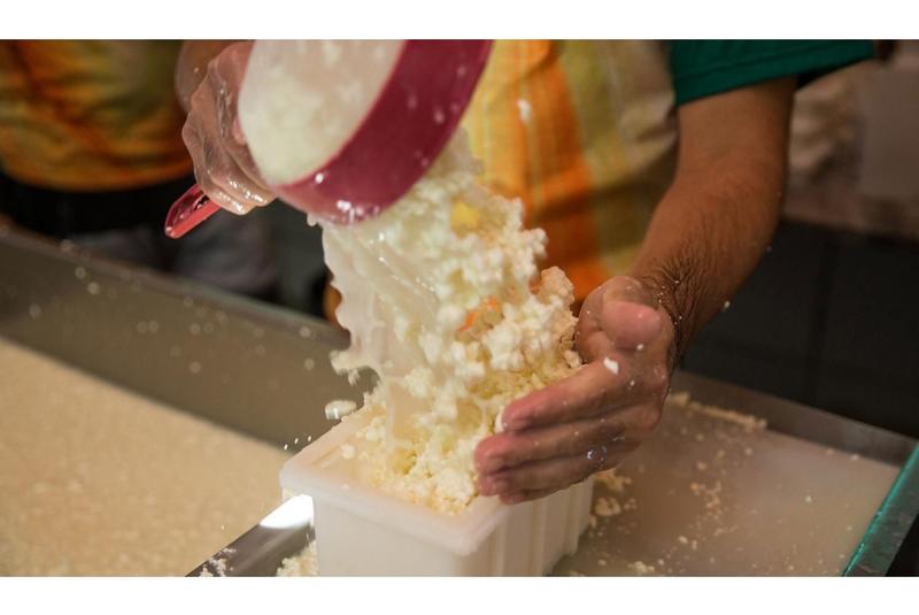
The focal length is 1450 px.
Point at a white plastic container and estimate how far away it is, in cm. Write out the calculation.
Pixel: (423, 529)
Edges: (283, 487), (574, 547)
Apparent size = √((574 - 283)² + (547 - 487)²) = 297 px
True size ≈ 19.0 cm
Distance from the camera = focal length · true size / apparent size = 1450 · 19.0 / 297 = 92.8 cm
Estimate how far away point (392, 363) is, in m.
0.930
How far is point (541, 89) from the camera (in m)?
1.279
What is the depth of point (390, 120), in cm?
79.1
